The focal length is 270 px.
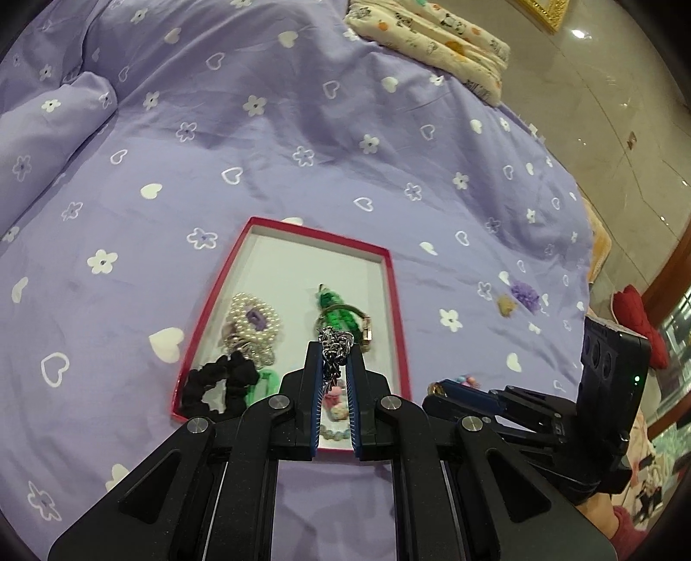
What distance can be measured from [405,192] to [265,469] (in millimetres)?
563

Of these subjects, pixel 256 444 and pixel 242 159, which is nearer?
pixel 256 444

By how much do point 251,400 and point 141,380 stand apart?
108 mm

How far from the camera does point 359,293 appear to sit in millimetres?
355

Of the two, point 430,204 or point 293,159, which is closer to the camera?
point 293,159

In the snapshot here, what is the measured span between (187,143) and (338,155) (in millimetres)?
295

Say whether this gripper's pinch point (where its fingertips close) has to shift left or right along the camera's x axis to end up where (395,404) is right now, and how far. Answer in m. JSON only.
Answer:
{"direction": "right", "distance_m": 0.020}

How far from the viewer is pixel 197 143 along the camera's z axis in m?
0.398

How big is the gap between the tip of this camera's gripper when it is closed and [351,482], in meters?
0.148

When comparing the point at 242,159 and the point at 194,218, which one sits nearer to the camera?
the point at 194,218

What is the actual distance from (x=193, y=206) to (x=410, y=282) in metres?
0.351

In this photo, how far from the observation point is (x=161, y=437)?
0.161 metres

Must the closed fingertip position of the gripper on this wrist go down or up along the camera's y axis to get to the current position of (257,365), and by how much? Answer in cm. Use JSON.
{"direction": "down", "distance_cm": 4.4}

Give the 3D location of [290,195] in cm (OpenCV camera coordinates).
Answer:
(-7.2, -14.9, 42.8)

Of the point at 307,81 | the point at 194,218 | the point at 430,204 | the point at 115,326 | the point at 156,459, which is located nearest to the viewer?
the point at 156,459

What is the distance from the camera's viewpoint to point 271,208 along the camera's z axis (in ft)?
1.332

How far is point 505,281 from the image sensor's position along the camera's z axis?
0.530m

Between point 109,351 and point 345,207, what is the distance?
0.409 m

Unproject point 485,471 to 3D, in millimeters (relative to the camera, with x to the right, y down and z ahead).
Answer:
(38, 47, 46)

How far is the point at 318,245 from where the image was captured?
39.2 centimetres

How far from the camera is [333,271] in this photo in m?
0.370

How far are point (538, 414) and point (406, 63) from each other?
662mm

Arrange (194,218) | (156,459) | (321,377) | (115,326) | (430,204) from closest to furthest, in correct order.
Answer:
1. (156,459)
2. (321,377)
3. (115,326)
4. (194,218)
5. (430,204)

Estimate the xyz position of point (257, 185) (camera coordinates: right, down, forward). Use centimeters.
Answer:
(-12.7, -16.5, 41.1)

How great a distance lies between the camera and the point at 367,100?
44.4 cm

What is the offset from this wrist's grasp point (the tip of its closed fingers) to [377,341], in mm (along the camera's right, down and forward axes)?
(52, 33, 178)

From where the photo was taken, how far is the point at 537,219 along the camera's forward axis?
0.573 m
